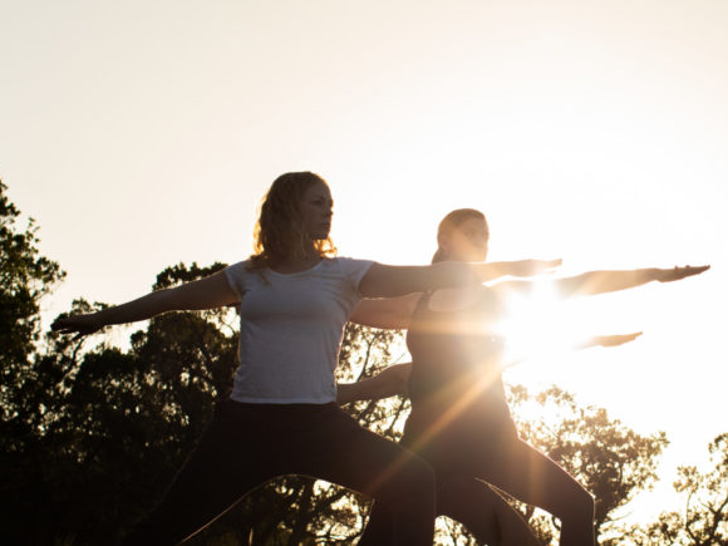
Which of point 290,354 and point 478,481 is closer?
point 290,354

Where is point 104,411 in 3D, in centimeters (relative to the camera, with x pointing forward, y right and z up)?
(2807, -919, -490)

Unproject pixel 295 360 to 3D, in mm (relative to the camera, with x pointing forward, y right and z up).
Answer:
(3051, -264, -339)

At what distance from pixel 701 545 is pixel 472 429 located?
121ft

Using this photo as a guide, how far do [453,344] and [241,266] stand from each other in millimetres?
1341

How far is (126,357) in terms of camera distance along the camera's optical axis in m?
28.3

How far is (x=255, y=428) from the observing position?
3028 mm

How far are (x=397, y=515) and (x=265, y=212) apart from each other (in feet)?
4.55

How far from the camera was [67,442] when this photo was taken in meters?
27.6

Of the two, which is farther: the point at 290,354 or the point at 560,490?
the point at 560,490

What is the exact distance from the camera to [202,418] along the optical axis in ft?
83.2

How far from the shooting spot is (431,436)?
13.2ft

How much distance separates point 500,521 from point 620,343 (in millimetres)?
1133

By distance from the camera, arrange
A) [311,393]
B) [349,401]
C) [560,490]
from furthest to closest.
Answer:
[349,401] → [560,490] → [311,393]

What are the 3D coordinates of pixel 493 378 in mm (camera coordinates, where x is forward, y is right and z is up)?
(4144, 681, -553)

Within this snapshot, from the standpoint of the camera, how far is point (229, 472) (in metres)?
3.01

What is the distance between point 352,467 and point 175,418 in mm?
24676

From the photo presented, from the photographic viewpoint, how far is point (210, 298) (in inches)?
135

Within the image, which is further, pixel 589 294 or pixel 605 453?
pixel 605 453

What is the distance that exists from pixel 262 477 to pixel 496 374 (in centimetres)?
158

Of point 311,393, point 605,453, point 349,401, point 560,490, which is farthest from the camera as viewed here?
point 605,453

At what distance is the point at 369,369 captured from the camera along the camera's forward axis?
2731 cm

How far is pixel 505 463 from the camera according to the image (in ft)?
12.8
